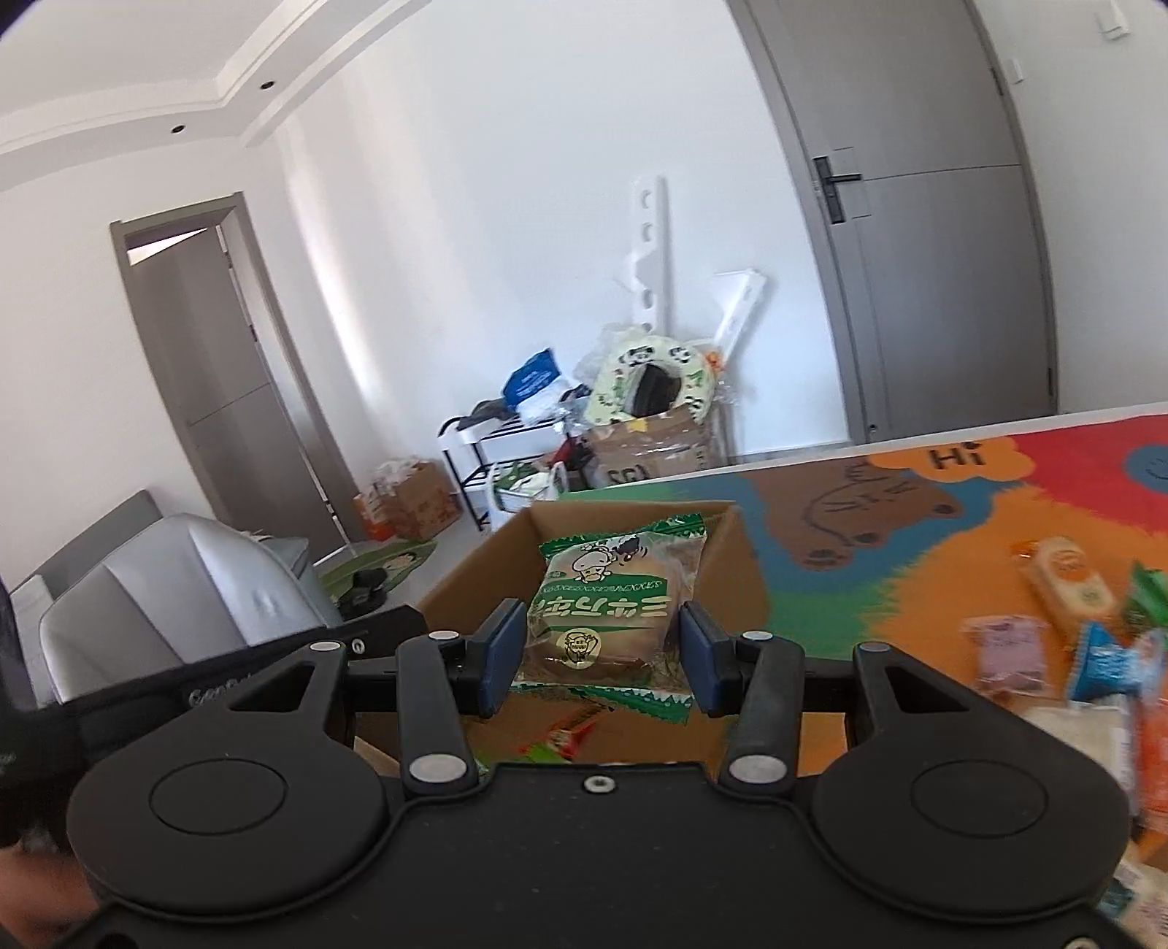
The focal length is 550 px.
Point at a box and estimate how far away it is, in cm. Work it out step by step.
Location: (420, 505)
Opposite edges: (404, 479), (437, 532)
Size in the image = sqrt((437 - 404)**2 + (532 - 479)**2) = 62 px
Physical size ~ 29.5 cm
Depth = focal length * physical size / size in the image = 550 * 29.5 / 62 = 261.7 cm
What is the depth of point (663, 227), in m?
1.69
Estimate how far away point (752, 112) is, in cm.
141.9
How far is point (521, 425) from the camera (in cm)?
210.7
